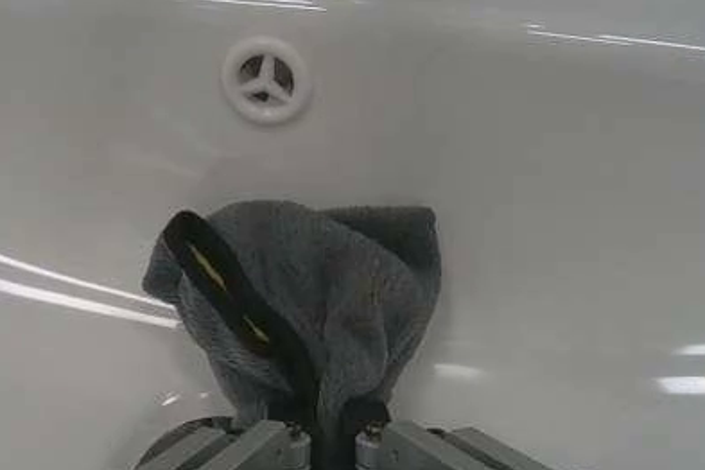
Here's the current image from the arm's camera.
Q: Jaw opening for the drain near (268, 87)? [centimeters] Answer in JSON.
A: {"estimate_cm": 2.9}
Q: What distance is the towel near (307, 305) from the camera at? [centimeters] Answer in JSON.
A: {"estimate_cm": 19.4}
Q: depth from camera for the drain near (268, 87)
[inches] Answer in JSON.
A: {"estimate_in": 8.8}
